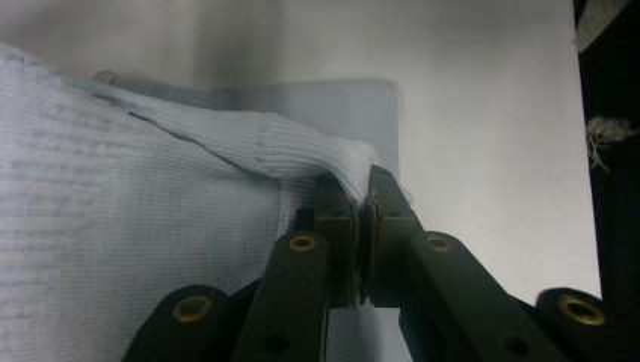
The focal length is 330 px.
how far the spot at (308,116) from the spot at (616,257)
A) 16.1 inches
B) 3.4 inches
C) 1.6 inches
D) 7.4 inches
=> D
how far the spot at (273,207) from the spot at (258,210)
=> 0.3 inches
how far the spot at (180,33) from the spot at (433,41)
A) 8.3 inches
B) 13.1 inches
C) 20.8 inches
D) 5.2 inches
=> D
Is the spot at (273,207) farther from the camera than the spot at (433,41), or is it the other way around?
A) the spot at (433,41)
B) the spot at (273,207)
=> A
For this image, determine the depth of the spot at (489,113).
A) 16.6 inches
B) 3.9 inches
C) 10.2 inches
D) 6.3 inches
=> D
